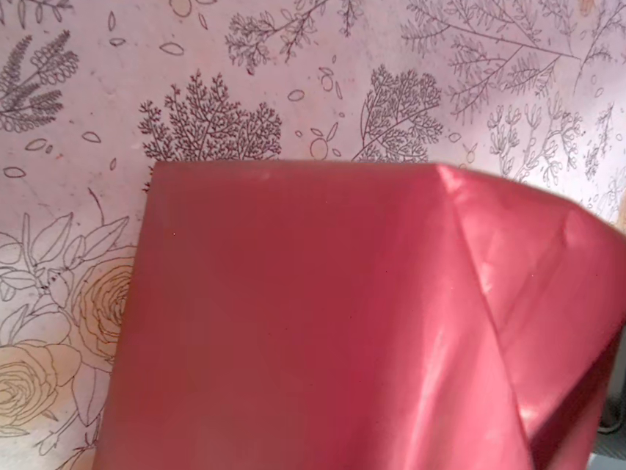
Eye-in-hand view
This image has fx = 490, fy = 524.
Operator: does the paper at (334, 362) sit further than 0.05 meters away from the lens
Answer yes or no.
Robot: yes
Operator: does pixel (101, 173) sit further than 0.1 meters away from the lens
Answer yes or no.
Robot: yes
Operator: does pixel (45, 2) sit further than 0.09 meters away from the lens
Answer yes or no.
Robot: yes
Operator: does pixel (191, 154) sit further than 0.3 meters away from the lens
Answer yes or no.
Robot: no
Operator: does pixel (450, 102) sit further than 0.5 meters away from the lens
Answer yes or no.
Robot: no
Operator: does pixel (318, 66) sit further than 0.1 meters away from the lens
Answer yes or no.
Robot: yes
